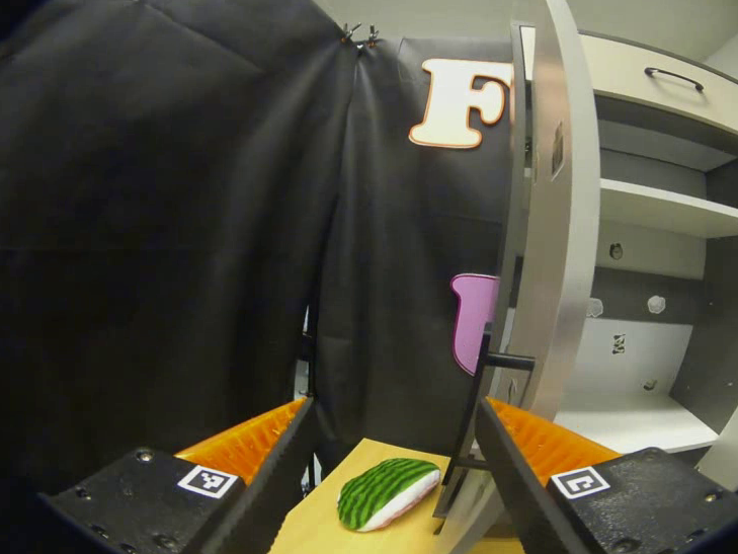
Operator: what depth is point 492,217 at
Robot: about 62.4 centimetres
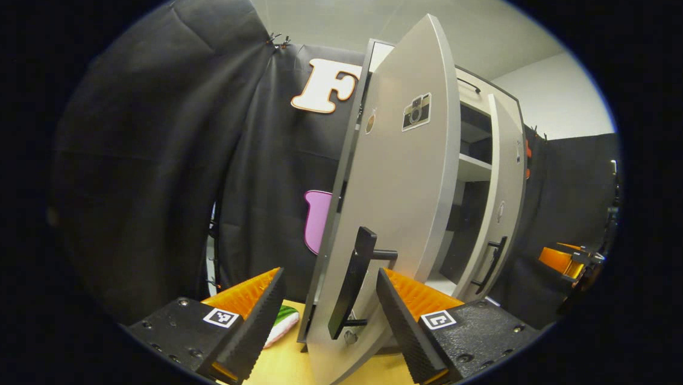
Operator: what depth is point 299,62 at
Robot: about 61.9 centimetres
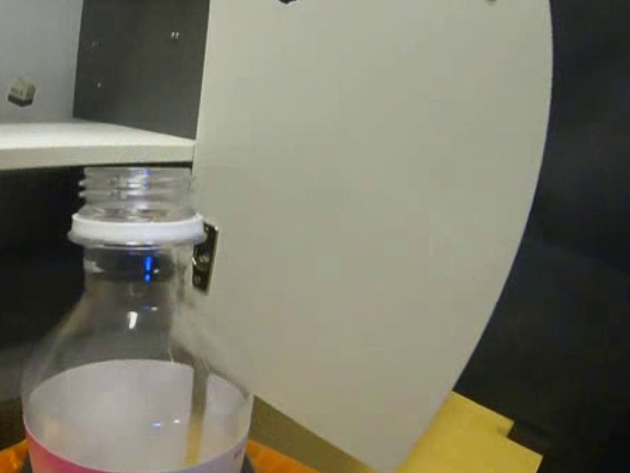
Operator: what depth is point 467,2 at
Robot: about 20.5 centimetres
